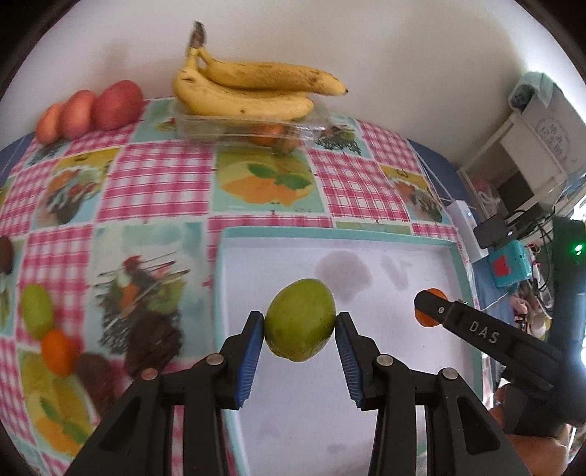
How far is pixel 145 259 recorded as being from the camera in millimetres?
157

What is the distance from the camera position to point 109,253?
146mm

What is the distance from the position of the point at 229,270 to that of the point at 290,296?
81mm

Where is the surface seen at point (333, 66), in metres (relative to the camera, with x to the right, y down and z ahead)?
(0.058, -0.305, 0.258)

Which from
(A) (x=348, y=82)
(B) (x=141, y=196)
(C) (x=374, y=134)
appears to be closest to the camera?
(B) (x=141, y=196)

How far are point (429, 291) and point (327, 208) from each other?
5.10 inches

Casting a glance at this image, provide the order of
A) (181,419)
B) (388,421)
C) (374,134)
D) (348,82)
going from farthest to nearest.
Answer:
(374,134) → (348,82) → (181,419) → (388,421)

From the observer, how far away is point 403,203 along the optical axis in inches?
10.85

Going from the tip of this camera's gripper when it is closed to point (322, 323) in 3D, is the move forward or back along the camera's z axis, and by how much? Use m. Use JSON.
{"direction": "back", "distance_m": 0.024}

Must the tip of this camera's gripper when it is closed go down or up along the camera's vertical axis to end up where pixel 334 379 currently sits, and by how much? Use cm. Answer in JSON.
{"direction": "down", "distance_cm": 6.5}

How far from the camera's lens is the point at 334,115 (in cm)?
33.5

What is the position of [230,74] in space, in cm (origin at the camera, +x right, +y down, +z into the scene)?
(-7.2, -19.8, 17.6)

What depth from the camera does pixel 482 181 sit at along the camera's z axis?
17.25 inches

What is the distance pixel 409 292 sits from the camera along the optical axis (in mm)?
222

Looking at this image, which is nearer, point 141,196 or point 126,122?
point 141,196

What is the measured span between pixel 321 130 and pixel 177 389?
0.242 metres

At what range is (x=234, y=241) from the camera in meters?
0.172

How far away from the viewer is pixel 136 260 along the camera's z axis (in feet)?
0.506

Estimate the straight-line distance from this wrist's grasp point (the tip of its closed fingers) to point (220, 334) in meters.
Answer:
0.054

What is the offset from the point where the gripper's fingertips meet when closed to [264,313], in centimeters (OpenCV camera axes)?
(-2.5, 0.8, 3.8)

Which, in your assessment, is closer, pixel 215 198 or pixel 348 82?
pixel 215 198

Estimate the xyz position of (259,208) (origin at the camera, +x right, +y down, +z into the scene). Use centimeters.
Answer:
(-3.4, -4.6, 20.4)

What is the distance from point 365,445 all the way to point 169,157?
1.152 ft

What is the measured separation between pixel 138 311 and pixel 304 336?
134mm

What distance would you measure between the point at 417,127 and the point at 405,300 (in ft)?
1.307

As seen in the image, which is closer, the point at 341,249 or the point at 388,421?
the point at 388,421

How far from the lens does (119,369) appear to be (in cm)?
11.7
